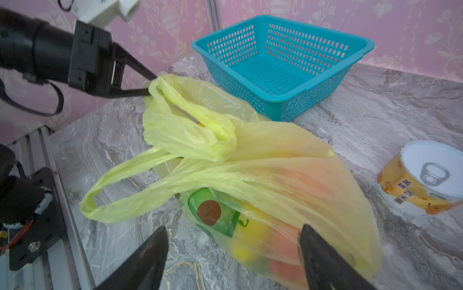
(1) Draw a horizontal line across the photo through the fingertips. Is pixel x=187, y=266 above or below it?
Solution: Below.
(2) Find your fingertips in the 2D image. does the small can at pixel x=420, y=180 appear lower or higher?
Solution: Higher.
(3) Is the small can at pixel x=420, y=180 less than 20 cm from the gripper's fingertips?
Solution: No.
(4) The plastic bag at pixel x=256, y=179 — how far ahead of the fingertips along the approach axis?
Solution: 4.2 cm.
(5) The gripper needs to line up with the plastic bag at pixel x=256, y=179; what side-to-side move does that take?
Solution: Right 2.1 cm.
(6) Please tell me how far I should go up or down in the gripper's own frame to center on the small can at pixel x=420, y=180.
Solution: Down 3.6 cm.
